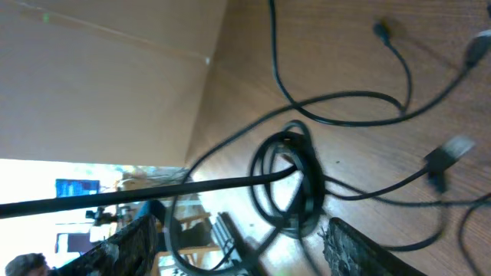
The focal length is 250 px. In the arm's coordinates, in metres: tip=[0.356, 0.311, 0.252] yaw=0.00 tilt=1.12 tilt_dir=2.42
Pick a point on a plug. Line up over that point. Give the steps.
Plug: pixel (446, 156)
Going straight down, the gripper lands at: (478, 208)
Offset right in the image: about -0.017 m
Offset up in the image: about 0.051 m
Image right, in the arm's axes = (cos(yaw), sin(yaw)) = (cos(0.00), sin(0.00)) = (1.000, 0.000)
Image up, in the arm's axes = (-sin(yaw), cos(yaw)) = (0.000, 1.000)
Move = offset right * image right + offset up * image up = -0.017 * (1.000, 0.000) + 0.051 * (0.000, 1.000) = (-0.017, 0.051) m
Goal = tip + move = (0.356, 0.311) + (-0.017, 0.051) = (0.339, 0.362) m
Length of the move = sqrt((-0.017)^2 + 0.051^2) = 0.054 m
Lined up before moving (within 0.02 m)? 0.054 >= 0.02, so no
